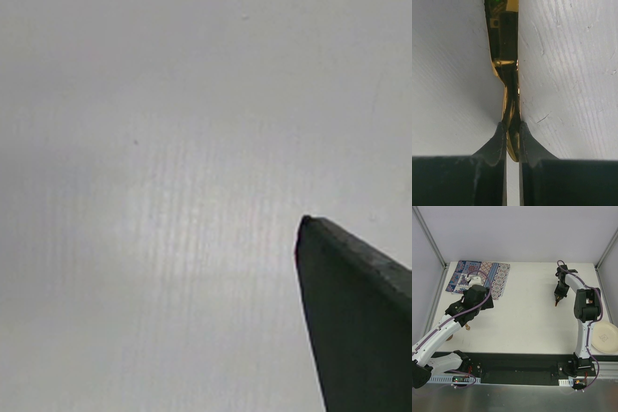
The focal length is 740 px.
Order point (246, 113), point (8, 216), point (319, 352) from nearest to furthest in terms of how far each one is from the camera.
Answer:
point (319, 352), point (8, 216), point (246, 113)

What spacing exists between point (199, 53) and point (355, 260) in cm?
25.5

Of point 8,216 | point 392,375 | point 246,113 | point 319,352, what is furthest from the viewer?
point 246,113

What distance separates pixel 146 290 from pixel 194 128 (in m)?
0.08

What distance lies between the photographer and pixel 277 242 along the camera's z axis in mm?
370

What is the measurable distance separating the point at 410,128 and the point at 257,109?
80 millimetres

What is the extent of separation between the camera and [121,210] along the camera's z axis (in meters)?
0.35

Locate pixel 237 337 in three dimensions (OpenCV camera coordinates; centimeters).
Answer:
(1.4, 6.4, 36.7)

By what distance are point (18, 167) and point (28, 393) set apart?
0.11 meters

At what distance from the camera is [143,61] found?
0.35 metres

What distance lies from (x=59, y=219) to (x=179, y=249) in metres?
0.06

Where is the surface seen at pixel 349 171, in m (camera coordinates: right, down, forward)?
(0.071, -0.018, 0.376)

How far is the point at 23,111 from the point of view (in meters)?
0.34

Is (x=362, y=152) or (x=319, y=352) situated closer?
(x=319, y=352)

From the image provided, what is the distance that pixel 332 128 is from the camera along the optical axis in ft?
1.23

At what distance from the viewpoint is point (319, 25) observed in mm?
371

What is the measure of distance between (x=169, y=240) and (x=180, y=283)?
0.02m

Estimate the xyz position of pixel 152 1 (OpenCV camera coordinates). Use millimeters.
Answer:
(-26, -100, 354)

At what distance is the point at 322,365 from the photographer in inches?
5.44

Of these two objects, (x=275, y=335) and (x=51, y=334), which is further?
(x=275, y=335)

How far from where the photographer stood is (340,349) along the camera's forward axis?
126 mm

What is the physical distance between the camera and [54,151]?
13.63 inches
